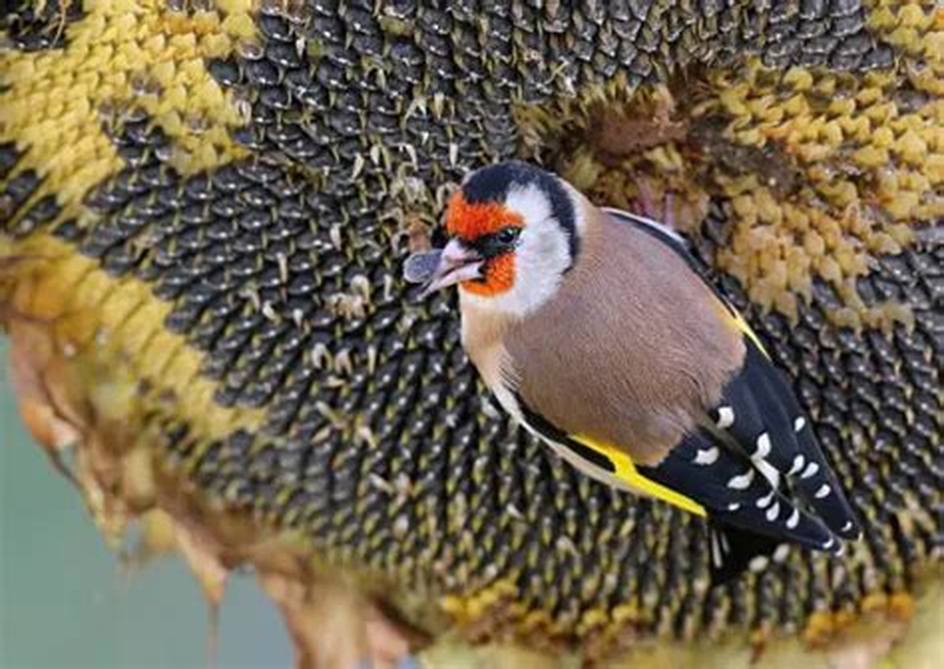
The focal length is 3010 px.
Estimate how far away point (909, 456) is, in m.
0.635
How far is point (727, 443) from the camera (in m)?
0.576
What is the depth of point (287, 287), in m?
0.618
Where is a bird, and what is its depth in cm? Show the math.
Position in the image: (632, 363)
Edge pixels: (453, 196), (839, 554)
Apparent span = √((839 − 453)² + (554 − 196)²) = 526 px
True span ≈ 10.2 cm
Depth = focal length × true span / apparent span = 3010 × 10.2 / 526 = 58.4 cm
